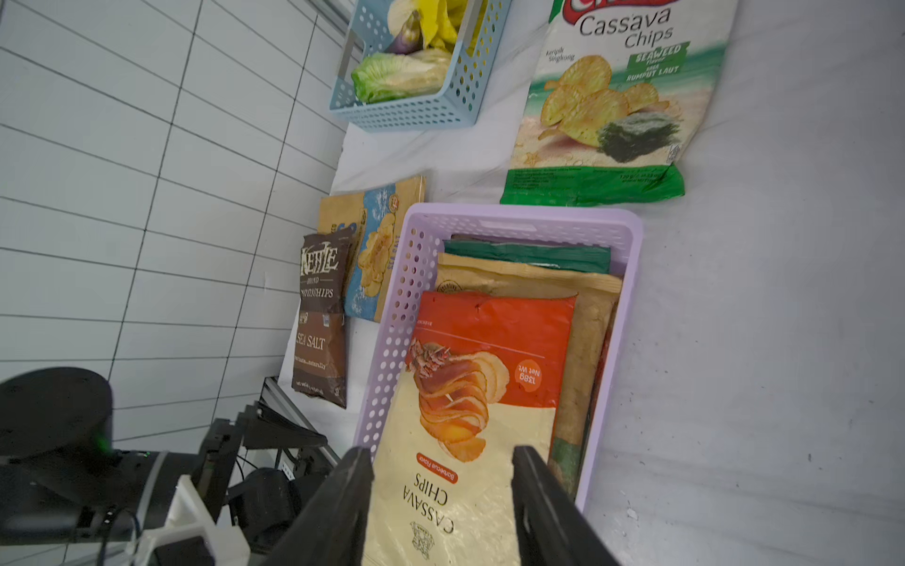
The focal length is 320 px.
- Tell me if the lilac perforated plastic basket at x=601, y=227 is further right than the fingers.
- yes
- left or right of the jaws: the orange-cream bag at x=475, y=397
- right
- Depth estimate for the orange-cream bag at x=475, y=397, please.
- 12 inches
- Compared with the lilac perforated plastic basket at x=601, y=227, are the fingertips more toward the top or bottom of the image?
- bottom
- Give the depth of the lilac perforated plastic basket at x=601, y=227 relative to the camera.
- 10 inches
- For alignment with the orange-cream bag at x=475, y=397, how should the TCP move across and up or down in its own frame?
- 1 inch right and 6 inches down
